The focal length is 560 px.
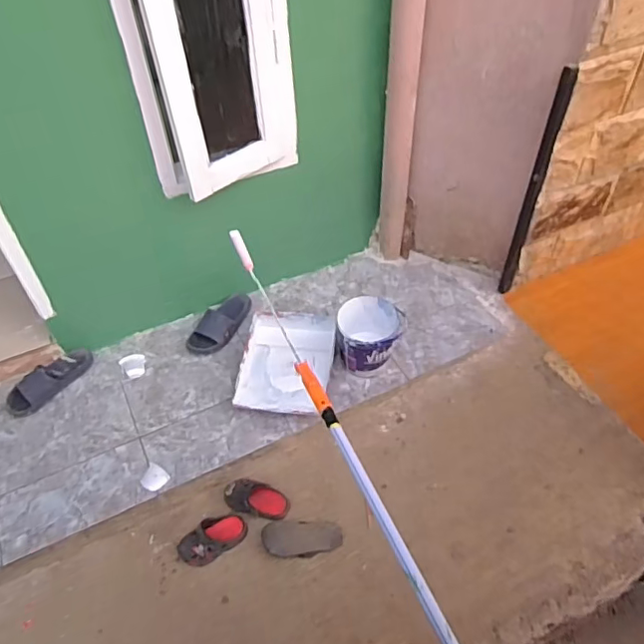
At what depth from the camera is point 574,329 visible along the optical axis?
186.2cm

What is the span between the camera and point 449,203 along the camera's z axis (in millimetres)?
1824

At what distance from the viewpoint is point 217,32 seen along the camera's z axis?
131.4 cm

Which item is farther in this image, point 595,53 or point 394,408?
point 394,408

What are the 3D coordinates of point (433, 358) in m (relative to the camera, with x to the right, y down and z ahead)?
(0.347, 0.113, 1.746)

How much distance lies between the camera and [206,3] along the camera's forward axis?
1261mm

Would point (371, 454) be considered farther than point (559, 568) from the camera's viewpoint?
Yes

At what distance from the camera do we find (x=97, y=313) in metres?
1.69

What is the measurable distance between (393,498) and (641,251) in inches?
51.02

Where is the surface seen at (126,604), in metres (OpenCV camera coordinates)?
(-0.469, 0.677, 1.341)

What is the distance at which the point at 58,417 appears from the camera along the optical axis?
1.59 meters

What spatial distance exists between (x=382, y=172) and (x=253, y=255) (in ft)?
1.65

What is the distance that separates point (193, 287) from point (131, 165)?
438 mm

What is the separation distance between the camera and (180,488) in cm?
147.5

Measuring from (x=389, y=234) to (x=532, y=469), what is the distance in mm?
908

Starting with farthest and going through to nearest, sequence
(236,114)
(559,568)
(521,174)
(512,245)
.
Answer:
(512,245), (521,174), (236,114), (559,568)

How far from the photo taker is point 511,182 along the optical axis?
167.4cm

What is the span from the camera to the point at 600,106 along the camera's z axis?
150.5 centimetres

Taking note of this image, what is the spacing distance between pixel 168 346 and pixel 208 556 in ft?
2.18

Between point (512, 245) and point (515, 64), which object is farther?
point (512, 245)

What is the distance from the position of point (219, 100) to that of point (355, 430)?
0.95 m

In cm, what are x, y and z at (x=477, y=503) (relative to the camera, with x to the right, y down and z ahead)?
(39.7, 46.6, 143.4)

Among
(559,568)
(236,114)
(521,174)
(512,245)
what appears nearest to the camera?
(559,568)
